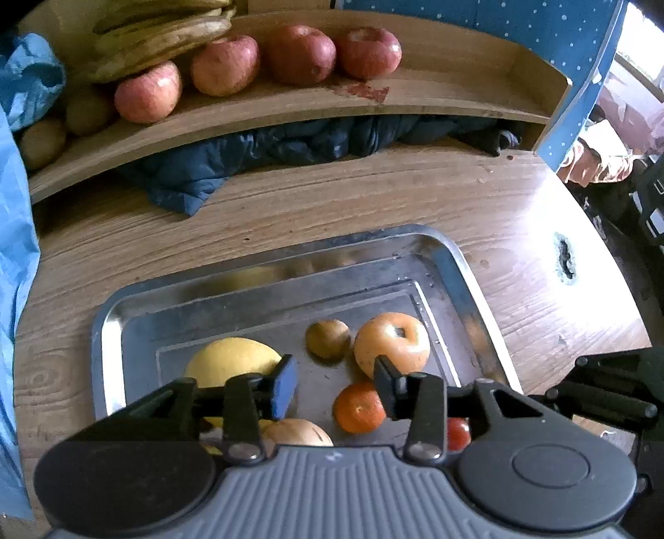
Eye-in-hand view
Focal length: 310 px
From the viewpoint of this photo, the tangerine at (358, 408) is 172 millimetres away.
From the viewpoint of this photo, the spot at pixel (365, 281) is 238 millimetres away.
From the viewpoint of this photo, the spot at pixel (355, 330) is 220 millimetres away.
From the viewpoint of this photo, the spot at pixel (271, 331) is 214 millimetres away.
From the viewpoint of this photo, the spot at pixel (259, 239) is 249 millimetres away.
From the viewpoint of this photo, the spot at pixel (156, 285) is 205 millimetres away.
